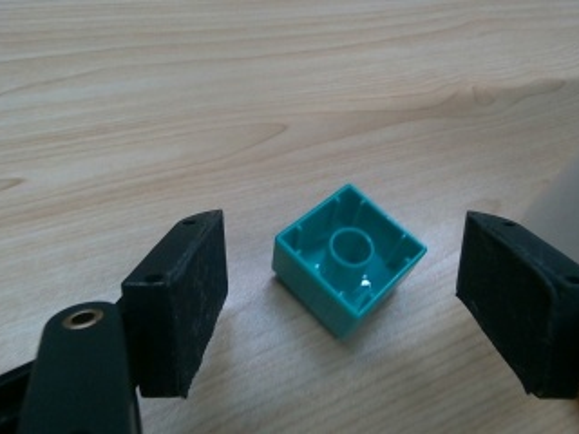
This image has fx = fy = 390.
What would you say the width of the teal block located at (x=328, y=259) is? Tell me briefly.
Maybe 3.6 cm.
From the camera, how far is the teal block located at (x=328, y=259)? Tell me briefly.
Looks like 11.2 cm.
